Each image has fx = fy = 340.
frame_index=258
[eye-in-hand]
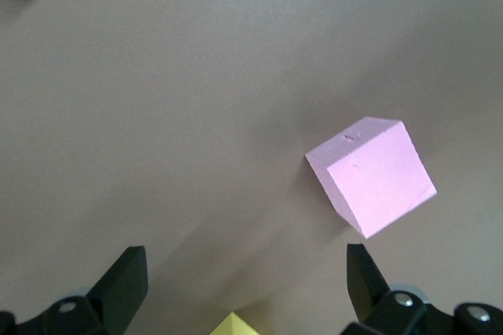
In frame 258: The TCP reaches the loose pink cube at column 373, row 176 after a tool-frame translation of 8.5 centimeters to the right, 1.6 centimeters up and 7.7 centimeters forward.
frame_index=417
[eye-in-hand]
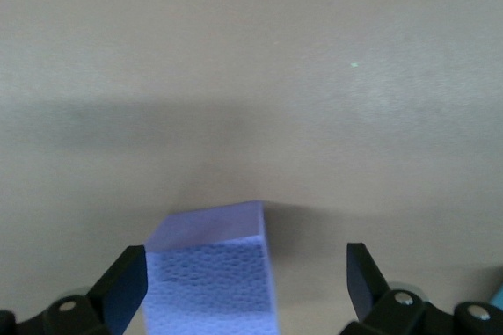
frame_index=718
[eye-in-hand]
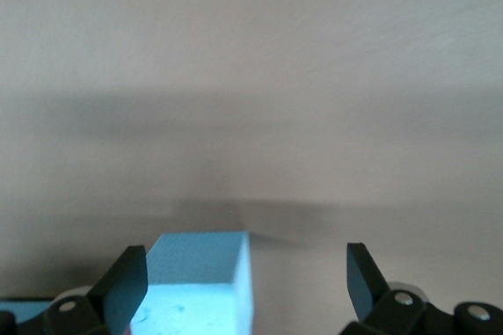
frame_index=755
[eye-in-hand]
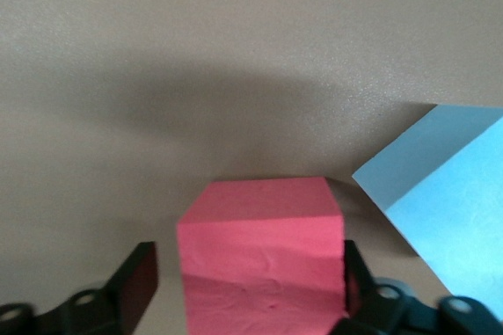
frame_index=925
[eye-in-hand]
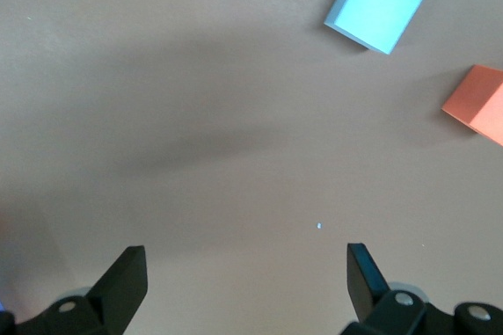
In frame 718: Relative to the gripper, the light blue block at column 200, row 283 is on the left.
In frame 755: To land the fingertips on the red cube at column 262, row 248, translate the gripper 0.8 centimeters to the right, 2.0 centimeters up and 3.9 centimeters back.
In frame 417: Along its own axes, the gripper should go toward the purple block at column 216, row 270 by 1.4 centimeters to the left and 0.6 centimeters down.
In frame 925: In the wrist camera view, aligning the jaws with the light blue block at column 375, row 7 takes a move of 10.8 centimeters to the right and 15.0 centimeters up.
